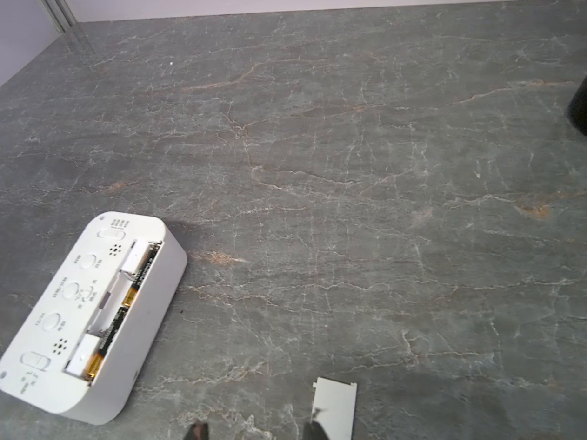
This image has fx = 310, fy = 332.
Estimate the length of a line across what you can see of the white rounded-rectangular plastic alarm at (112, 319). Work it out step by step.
Actual size: about 8.4 cm
Opposite edges: (46, 289), (153, 338)
Size in pixels = sqrt((153 - 46)^2 + (338 - 289)^2) = 118 px
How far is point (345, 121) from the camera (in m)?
0.325
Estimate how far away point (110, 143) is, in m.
0.395
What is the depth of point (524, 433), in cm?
16.9
